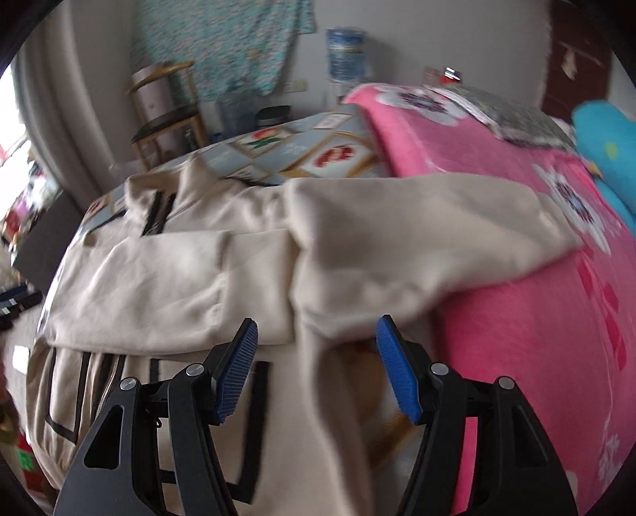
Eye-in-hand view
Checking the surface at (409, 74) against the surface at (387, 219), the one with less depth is the surface at (387, 219).
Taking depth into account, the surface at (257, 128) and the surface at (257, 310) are 62.8 inches apart.
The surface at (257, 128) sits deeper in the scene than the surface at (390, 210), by 46.7 inches.
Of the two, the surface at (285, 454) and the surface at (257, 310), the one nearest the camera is the surface at (285, 454).
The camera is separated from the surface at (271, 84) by 53.6 inches.
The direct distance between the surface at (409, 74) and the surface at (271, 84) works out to 41.0 inches.
